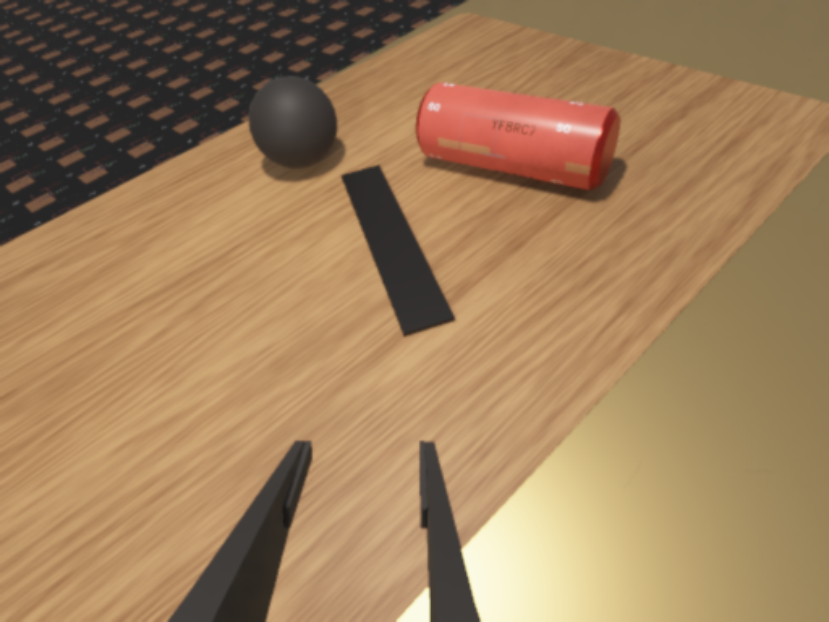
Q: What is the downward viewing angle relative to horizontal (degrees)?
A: 47°
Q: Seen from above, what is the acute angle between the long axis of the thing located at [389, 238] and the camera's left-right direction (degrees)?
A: 73°
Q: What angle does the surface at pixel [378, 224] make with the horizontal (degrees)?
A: 0°
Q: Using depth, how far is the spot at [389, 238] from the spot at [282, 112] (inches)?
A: 5 in
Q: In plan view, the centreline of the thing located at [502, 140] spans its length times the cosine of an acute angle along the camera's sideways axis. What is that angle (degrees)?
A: 29°
